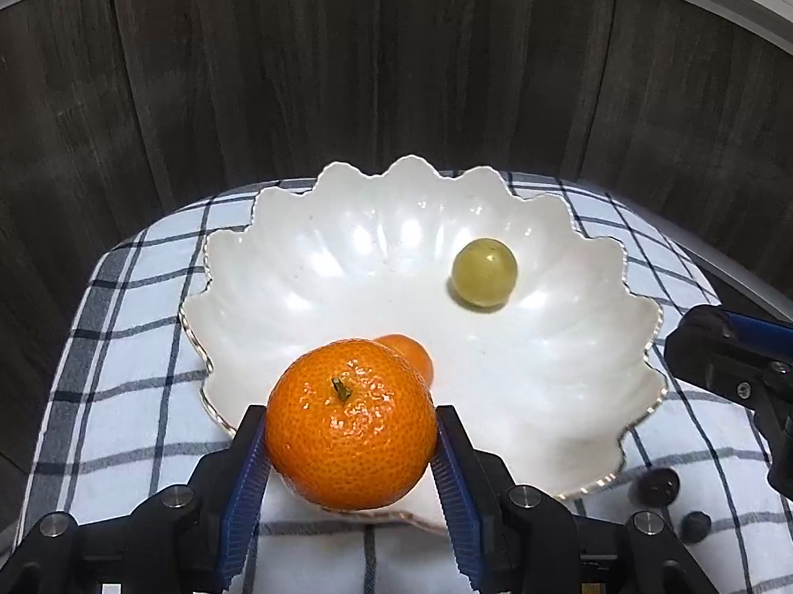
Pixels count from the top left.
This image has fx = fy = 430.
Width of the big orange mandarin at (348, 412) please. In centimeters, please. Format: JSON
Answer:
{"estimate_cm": 4.3}
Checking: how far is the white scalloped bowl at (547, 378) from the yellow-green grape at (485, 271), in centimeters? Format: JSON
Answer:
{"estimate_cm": 8.2}
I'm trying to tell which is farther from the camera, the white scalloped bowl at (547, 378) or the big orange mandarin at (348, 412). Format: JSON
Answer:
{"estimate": "white scalloped bowl"}
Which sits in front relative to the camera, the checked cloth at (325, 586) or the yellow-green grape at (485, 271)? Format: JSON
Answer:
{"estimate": "checked cloth"}
